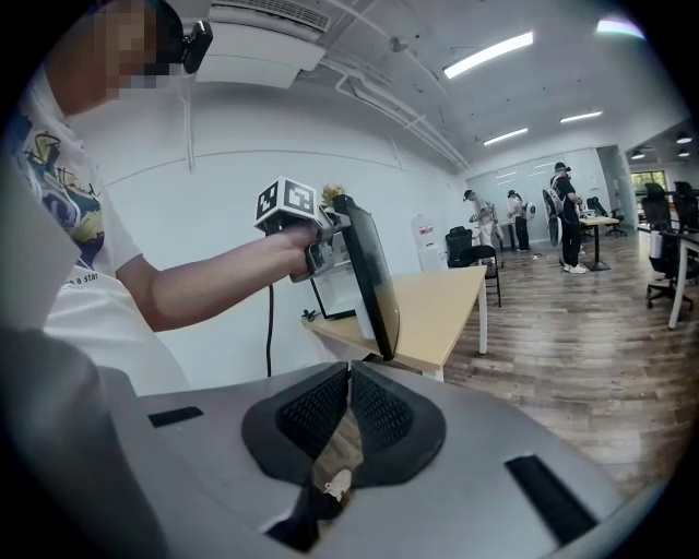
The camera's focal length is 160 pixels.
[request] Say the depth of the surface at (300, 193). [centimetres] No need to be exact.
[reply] 23 cm.
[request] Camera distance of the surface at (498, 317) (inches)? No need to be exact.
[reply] 56 in or so.
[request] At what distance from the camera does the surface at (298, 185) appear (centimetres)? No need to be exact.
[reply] It's roughly 23 cm from the lens.
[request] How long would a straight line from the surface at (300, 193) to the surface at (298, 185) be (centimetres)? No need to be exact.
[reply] roughly 2 cm
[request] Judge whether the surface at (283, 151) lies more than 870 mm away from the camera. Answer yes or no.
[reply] yes
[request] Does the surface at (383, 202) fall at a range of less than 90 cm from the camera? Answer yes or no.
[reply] no
